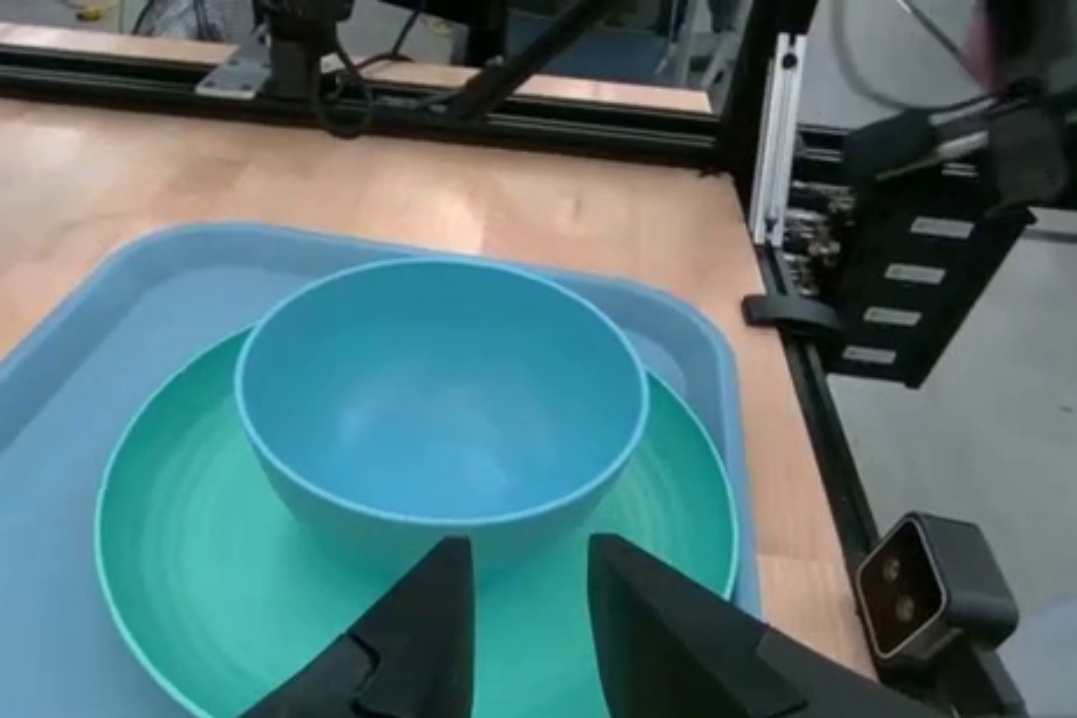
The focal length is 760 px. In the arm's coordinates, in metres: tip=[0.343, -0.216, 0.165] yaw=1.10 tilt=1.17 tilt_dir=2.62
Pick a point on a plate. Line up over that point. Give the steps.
Plate: at (169, 560)
Where the gripper would land: below the image
Gap right in the image ≈ -0.105 m
Gap up in the image ≈ 0.117 m
Image right, in the arm's axes = (cos(yaw), sin(yaw)) = (cos(1.10), sin(1.10)) = (0.454, 0.891)
Image up, in the arm's axes = (-sin(yaw), cos(yaw)) = (-0.891, 0.454)
Move = gap right × image right + gap up × image up = -0.105 × (0.454, 0.891) + 0.117 × (-0.891, 0.454) = (-0.152, -0.040) m
Target = tip + move = (0.343, -0.216) + (-0.152, -0.040) = (0.191, -0.256) m
Length of the move = √((-0.152)² + (-0.040)²) = 0.157 m
Lined up to begin with (within 0.02 m)? 0.157 ≥ 0.02, so no
